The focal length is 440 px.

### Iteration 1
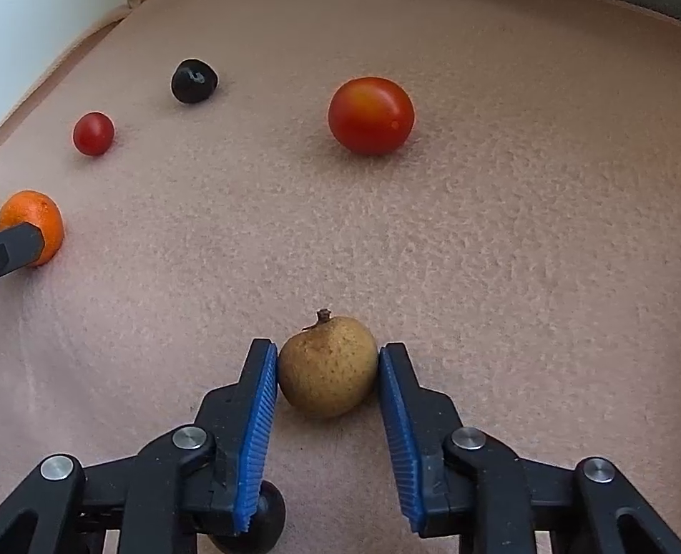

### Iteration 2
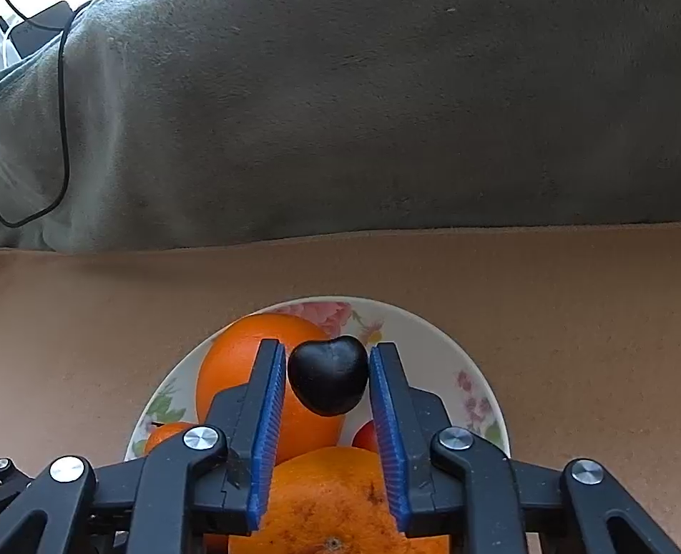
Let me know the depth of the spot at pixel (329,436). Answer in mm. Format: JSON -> {"answer_mm": 170}
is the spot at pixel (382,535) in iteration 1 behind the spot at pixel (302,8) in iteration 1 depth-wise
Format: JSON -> {"answer": false}
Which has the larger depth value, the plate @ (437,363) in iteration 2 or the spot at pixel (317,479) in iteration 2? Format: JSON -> {"answer": "plate @ (437,363) in iteration 2"}
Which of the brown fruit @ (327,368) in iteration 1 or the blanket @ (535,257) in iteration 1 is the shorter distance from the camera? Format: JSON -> {"answer": "brown fruit"}
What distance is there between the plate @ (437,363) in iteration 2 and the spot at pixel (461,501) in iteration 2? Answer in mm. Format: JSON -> {"answer_mm": 117}
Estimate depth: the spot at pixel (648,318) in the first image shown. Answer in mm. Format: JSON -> {"answer_mm": 116}
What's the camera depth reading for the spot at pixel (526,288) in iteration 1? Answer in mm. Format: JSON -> {"answer_mm": 131}
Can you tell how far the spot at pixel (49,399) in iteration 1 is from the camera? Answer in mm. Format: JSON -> {"answer_mm": 148}
